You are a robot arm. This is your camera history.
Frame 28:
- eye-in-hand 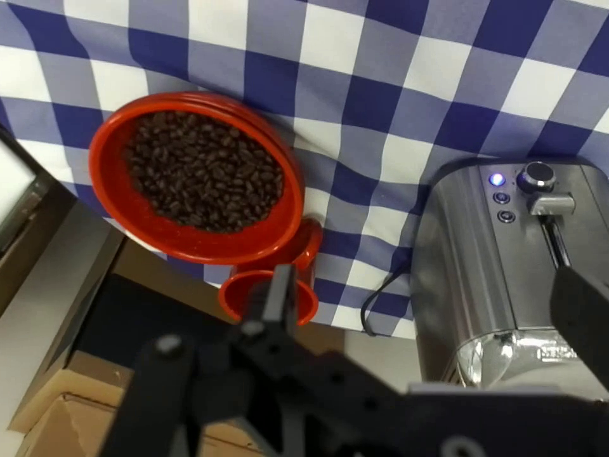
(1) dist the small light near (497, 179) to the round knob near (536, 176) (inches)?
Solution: approx 1.1 in
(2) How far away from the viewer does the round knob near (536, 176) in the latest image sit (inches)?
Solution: That's 13.4 in.
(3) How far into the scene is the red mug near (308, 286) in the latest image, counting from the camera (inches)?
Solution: 17.5 in, roughly.
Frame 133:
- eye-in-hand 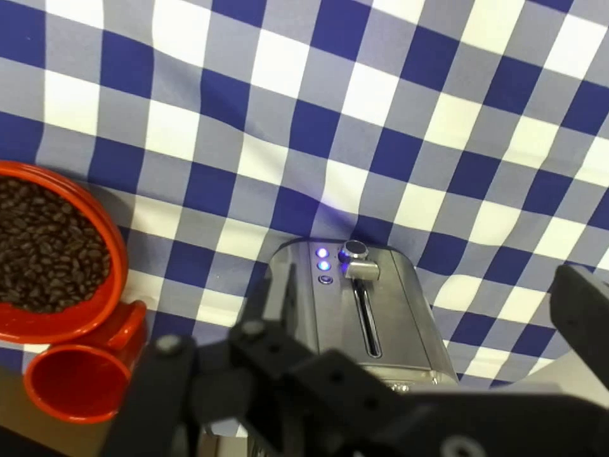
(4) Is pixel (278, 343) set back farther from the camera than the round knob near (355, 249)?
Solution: no
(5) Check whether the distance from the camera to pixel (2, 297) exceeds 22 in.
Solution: no
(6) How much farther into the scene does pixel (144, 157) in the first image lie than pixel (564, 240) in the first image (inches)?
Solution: About 2.5 in.
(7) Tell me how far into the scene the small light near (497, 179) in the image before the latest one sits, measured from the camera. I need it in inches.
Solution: Approximately 14.0 in.
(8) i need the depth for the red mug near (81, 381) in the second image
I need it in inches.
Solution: Estimated at 18.3 in.
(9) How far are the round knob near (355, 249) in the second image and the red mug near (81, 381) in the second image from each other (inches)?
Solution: approx 11.7 in
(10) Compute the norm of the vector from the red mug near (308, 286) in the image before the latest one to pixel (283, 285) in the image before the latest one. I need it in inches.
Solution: Around 12.0 in, point to point.
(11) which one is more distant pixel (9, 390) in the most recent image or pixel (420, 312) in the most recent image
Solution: Pixel (9, 390) in the most recent image is further.
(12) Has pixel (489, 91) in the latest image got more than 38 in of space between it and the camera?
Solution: no
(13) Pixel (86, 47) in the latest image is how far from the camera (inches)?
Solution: I'd say 14.6 in.
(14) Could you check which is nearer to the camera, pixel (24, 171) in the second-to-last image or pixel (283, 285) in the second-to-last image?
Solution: It's pixel (283, 285) in the second-to-last image.
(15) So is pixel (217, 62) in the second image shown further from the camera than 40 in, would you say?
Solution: no
